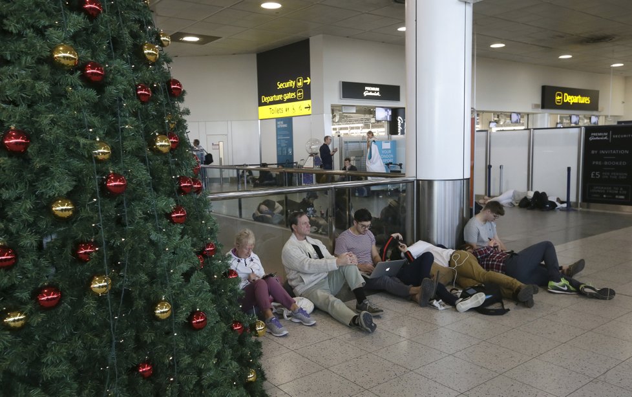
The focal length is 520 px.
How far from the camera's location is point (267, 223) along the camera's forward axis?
562 cm

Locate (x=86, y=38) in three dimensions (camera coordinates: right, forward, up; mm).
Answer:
(-1054, 2385, 734)

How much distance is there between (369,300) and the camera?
549cm

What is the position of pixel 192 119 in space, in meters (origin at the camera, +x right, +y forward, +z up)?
(-4.45, 18.78, 2.86)

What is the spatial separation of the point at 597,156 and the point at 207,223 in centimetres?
1225

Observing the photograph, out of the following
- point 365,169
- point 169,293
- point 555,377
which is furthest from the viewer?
point 365,169

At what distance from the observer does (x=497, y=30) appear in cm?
1497

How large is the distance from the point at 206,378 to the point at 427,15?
5518mm

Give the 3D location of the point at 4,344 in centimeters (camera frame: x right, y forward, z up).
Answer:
(-121, 203, -57)

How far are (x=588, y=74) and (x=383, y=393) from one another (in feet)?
80.2

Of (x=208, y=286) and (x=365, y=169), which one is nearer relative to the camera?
(x=208, y=286)

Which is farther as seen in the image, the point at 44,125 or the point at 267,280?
the point at 267,280

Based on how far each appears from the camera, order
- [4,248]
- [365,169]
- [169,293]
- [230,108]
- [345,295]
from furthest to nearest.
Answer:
[230,108] > [365,169] > [345,295] > [169,293] > [4,248]

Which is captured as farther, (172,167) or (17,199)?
(172,167)

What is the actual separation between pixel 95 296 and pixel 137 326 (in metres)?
0.28

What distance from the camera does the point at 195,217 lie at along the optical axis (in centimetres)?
287

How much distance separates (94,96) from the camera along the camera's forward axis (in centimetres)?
228

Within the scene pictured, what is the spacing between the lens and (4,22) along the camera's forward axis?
6.93ft

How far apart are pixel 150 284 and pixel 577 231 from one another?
8.74 meters

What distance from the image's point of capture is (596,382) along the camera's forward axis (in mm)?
3479

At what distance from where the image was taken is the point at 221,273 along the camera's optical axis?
2.97m

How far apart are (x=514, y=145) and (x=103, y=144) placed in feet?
45.9

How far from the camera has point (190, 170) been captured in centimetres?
287
